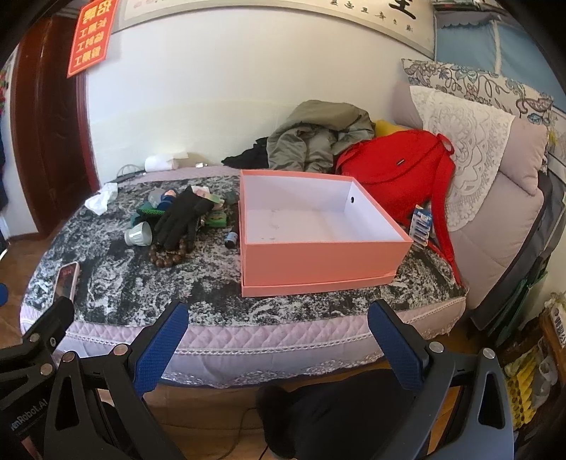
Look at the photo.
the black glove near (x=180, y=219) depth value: 49.4 cm
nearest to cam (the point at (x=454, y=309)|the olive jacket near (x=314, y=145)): The point at (x=454, y=309)
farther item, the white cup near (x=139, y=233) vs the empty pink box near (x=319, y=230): The empty pink box
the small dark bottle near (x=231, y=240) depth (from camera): 50.8 cm
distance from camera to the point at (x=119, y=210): 59.6 cm
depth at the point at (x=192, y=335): 33.8 cm
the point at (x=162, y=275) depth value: 41.7 cm
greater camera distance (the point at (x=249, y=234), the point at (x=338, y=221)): The point at (x=338, y=221)
